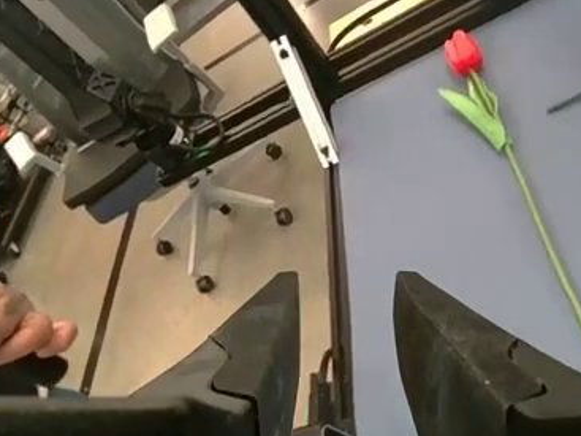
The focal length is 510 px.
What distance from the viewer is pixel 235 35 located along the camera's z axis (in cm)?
299.0

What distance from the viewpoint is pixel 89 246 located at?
2663 millimetres

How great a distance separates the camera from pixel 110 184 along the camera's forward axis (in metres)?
1.617

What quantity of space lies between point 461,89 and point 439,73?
4.1 centimetres

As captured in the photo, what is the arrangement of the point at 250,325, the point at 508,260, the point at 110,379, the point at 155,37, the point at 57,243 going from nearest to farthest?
1. the point at 250,325
2. the point at 508,260
3. the point at 155,37
4. the point at 110,379
5. the point at 57,243

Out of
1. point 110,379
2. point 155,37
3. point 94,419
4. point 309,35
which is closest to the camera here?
point 94,419

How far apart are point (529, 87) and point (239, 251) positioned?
1.543 metres

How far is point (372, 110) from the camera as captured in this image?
56.4 cm

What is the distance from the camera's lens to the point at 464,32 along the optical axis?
1.625 feet

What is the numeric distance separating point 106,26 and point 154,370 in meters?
1.239

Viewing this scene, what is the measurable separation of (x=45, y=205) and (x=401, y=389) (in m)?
3.422

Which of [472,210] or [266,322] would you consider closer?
[266,322]

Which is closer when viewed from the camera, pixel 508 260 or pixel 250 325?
pixel 250 325

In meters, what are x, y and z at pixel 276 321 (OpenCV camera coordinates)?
(-0.002, 0.016, 0.079)

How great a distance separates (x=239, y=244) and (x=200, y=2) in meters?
1.430

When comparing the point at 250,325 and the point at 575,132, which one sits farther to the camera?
the point at 575,132

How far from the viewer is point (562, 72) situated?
1.456ft

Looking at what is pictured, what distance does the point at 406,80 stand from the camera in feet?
1.835

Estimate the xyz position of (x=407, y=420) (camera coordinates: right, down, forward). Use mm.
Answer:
(81, 139, 349)

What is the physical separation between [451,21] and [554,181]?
24.5 centimetres

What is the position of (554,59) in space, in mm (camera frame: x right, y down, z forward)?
(242, -145, 456)

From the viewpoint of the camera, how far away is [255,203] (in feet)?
6.229

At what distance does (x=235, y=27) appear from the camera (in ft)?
10.051
